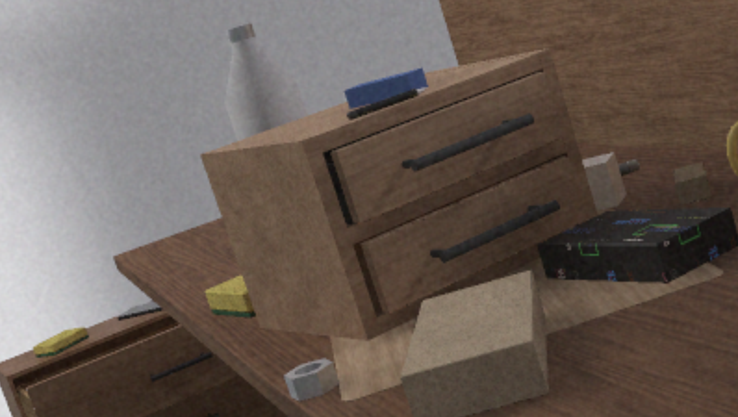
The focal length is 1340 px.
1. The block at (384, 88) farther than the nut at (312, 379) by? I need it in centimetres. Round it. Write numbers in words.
Twenty-five centimetres
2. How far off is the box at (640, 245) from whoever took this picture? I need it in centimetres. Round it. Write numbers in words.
One hundred thirteen centimetres
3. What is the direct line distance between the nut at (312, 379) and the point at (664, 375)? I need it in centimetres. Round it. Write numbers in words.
Thirty-three centimetres
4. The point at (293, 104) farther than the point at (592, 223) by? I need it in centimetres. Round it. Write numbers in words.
Twenty-nine centimetres
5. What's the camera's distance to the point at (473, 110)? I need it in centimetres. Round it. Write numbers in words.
One hundred thirty-one centimetres
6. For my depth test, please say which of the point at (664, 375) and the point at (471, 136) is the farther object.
The point at (471, 136)
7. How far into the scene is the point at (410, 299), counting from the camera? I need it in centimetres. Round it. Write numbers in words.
One hundred twenty-seven centimetres
